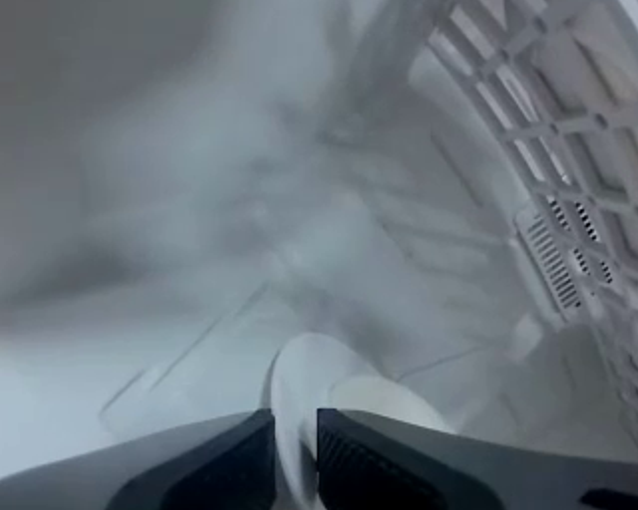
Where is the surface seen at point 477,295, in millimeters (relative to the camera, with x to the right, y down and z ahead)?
(115, 29, 207)

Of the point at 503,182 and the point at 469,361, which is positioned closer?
the point at 503,182

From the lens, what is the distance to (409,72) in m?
0.177

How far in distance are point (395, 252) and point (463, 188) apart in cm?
6.2

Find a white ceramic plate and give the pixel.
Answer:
[310,387]

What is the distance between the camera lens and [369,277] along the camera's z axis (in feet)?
0.696

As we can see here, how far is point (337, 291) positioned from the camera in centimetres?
21.6

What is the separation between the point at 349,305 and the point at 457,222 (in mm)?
95

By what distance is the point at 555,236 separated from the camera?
0.190 m

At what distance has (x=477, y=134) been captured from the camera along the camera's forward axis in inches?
7.13

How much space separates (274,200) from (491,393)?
23.5cm

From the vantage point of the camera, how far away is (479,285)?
205mm

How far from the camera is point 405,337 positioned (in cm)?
22.0

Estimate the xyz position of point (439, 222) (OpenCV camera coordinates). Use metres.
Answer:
(0.081, -0.022, 0.198)

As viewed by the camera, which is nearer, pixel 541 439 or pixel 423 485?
pixel 423 485

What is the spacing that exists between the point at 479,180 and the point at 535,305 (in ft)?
0.346

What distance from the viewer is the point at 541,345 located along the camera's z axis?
0.686 feet

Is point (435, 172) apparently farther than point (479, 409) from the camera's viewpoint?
No
